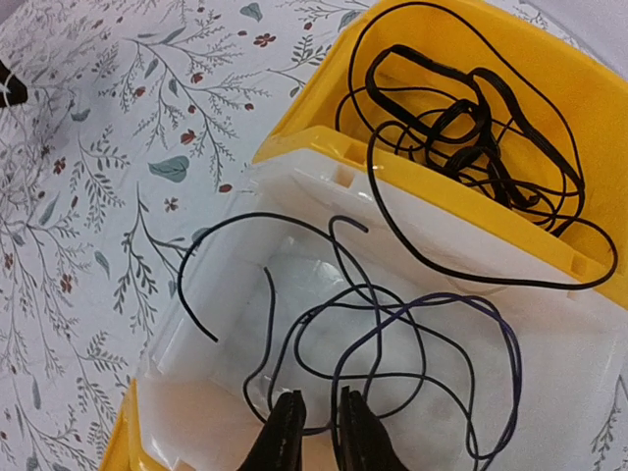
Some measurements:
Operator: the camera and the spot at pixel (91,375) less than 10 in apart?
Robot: Yes.
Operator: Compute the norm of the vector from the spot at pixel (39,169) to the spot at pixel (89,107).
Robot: Roughly 2.8 in.
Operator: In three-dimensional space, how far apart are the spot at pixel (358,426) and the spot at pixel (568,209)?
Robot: Roughly 6.0 in.
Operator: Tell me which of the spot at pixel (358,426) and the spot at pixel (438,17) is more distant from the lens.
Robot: The spot at pixel (438,17).
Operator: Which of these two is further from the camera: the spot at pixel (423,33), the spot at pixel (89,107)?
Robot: The spot at pixel (89,107).
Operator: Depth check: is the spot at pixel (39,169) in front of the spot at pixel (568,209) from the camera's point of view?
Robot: No.
